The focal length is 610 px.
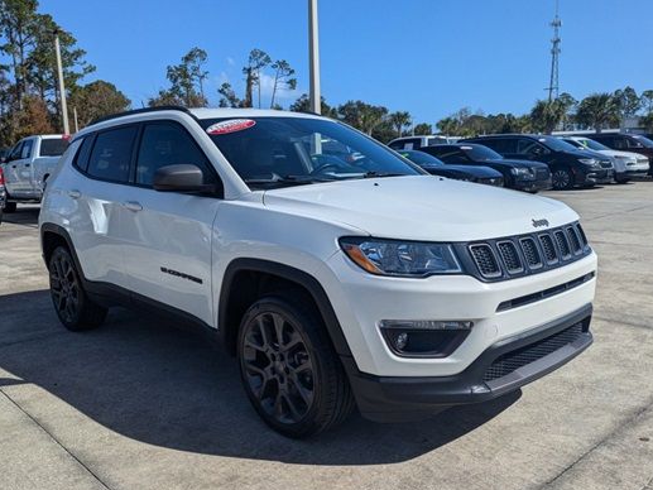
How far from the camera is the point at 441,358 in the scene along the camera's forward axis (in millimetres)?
2699

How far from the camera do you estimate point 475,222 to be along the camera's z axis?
2.84 m

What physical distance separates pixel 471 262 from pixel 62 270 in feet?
12.8

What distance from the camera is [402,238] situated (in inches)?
107

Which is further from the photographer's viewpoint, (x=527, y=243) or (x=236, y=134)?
(x=236, y=134)

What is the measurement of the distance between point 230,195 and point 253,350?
34.5 inches

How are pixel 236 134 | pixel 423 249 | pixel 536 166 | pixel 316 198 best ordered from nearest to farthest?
pixel 423 249 → pixel 316 198 → pixel 236 134 → pixel 536 166

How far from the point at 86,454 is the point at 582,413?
271 centimetres

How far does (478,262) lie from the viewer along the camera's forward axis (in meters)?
2.73

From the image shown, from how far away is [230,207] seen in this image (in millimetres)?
3377

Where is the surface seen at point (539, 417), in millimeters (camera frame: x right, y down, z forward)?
(1195, 965, 3437)

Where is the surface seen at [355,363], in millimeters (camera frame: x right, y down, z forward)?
(132, 537, 2780)

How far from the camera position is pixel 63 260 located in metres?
5.26

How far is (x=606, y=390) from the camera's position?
12.3 feet

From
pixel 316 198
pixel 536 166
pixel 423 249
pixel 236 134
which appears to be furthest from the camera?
pixel 536 166

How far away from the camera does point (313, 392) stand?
9.79ft

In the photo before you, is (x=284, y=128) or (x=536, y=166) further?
(x=536, y=166)

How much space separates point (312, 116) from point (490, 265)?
2.28 metres

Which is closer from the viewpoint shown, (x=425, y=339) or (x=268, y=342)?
(x=425, y=339)

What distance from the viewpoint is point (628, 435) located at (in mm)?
3209

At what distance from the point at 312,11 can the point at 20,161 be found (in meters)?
8.01

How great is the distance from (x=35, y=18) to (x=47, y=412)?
5673 cm

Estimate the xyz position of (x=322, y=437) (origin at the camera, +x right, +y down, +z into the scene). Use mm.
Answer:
(-20, 1022, 3247)
